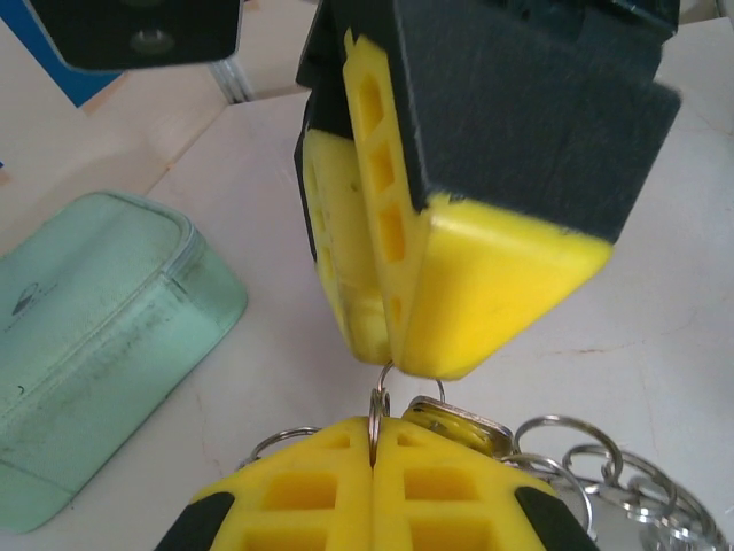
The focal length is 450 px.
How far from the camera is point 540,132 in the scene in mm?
70

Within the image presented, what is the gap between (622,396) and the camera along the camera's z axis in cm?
25.3

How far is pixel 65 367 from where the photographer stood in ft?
0.993

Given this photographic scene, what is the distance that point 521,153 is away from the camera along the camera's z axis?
6.9 centimetres

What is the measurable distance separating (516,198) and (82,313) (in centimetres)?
35.1

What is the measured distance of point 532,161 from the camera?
0.069 m

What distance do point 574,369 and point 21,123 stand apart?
654mm

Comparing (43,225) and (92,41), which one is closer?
(92,41)

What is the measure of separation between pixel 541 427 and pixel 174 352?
0.892ft

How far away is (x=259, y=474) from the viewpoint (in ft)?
0.231

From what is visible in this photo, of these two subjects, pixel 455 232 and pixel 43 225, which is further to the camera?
pixel 43 225

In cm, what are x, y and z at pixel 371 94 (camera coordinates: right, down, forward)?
(0.1, -3.2, 8.0)

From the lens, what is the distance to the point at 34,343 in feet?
1.047

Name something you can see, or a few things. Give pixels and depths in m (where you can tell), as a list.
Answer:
- mint green case (92, 333): 0.314 m
- small split ring (376, 402)
- yellow-headed key (459, 423)

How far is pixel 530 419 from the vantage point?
261mm

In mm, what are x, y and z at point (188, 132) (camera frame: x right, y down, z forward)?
(-304, -242, 762)

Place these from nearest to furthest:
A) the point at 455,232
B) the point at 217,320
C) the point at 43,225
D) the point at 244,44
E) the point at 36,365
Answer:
the point at 455,232
the point at 36,365
the point at 217,320
the point at 43,225
the point at 244,44

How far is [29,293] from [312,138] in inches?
15.12
